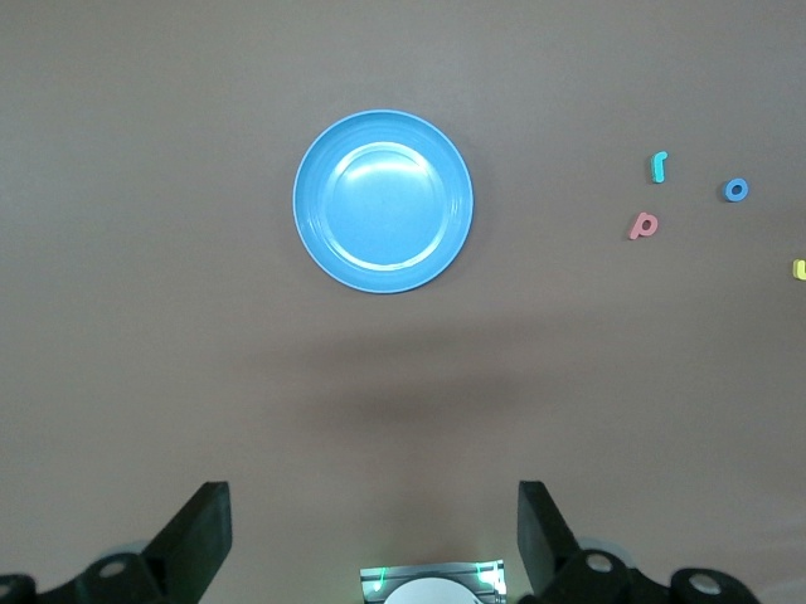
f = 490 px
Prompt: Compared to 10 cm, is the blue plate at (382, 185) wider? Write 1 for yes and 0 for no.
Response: 1

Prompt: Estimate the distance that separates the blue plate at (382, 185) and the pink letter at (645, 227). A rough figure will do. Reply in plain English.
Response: Just about 31 cm.

